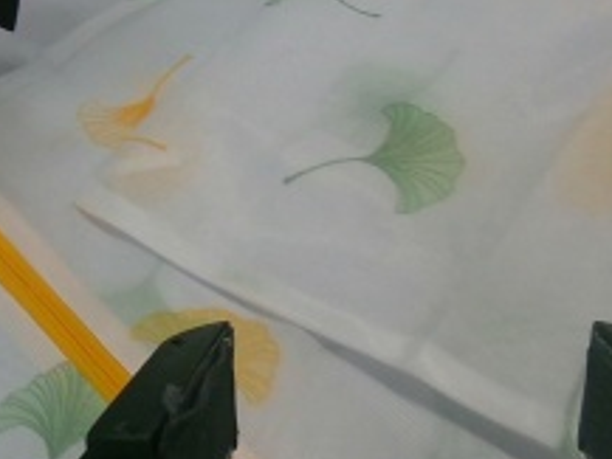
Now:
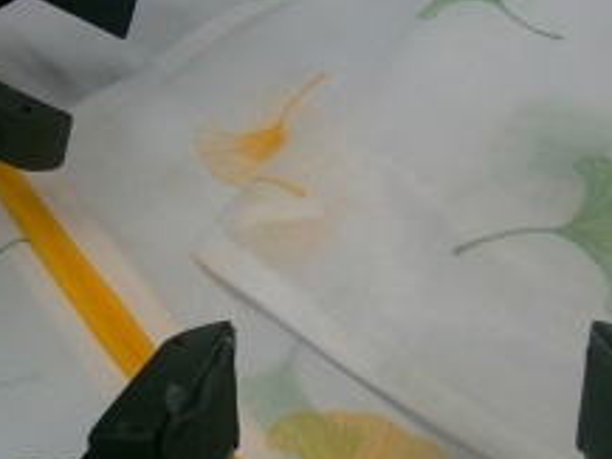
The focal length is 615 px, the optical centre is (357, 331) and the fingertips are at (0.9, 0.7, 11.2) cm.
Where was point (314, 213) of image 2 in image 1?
[175, 162]
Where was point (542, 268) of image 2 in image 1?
[352, 187]
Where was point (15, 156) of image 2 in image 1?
out of view
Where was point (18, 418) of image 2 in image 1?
out of view
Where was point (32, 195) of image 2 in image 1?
out of view
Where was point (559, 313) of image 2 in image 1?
[364, 219]
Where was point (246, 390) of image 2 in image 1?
[117, 302]
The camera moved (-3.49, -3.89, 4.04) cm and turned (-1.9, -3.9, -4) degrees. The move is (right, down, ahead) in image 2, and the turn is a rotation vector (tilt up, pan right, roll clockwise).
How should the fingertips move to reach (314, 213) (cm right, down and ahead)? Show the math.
Same point in image 1: (175, 162)
Lens distortion: small
With the camera's turn undone = (175, 162) rotated by (1.9, 3.9, 4) degrees = (231, 132)
Disparity in x = 231 − 314 = -83 px
Pixels from centre = 231 − 357 = -126 px
Depth = (focal length × move right − pixels from centre × move ahead) / disparity = (615 × (-3.49) − (-126) × 4.04) / (-83) = (-2146.35 − (-509.04)) / (-83) = -1637.31 / (-83) = 19.7 cm
Right of the camera = (x − centre x) × depth / focal length = (314 − 357) × 19.7 / 615 = -1.4 cm
Down from the camera = (y − centre y) × depth / focal length = (213 − 331) × 19.7 / 615 = -3.8 cm
From the fingertips = (right, down, depth) − fingertips = (-1.4, -3.8, 19.7) − (0.9, 0.7, 11.2) = (-2.3, -4.5, 8.5) cm
Between the fingers? no
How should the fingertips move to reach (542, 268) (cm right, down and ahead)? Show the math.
Same point in image 1: (352, 187)
Lens distortion: small
With the camera's turn undone = (352, 187) rotated by (1.9, 3.9, 4) degrees = (405, 166)
Disparity in x = 405 − 542 = -137 px
Pixels from centre = 405 − 357 = 48 px
Depth = (focal length × move right − pixels from centre × move ahead) / disparity = (615 × (-3.49) − 48 × 4.04) / (-137) = (-2146.35 − 193.92) / (-137) = -2340.27 / (-137) = 17.1 cm
Right of the camera = (x − centre x) × depth / focal length = (542 − 357) × 17.1 / 615 = 5.1 cm
Down from the camera = (y − centre y) × depth / focal length = (268 − 331) × 17.1 / 615 = -1.8 cm
From the fingertips = (right, down, depth) − fingertips = (5.1, -1.8, 17.1) − (0.9, 0.7, 11.2) = (4.2, -2.5, 5.9) cm
Between the fingers? no
